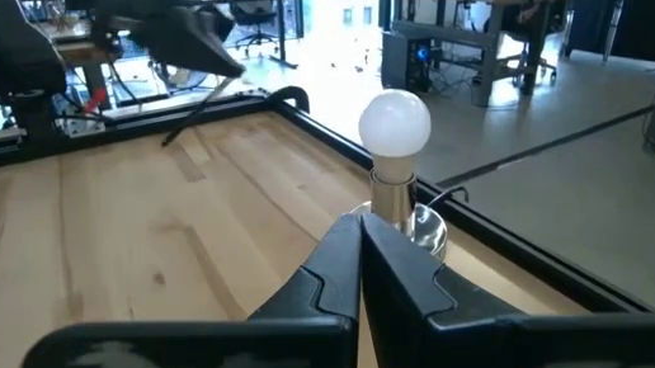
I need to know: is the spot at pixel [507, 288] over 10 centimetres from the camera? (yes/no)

yes

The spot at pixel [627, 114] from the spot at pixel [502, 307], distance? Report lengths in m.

3.709

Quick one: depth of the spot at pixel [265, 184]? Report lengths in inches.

20.3

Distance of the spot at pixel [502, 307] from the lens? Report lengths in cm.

6.3

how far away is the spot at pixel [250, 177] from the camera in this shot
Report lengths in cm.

53.4

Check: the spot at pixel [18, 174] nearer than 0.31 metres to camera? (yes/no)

no

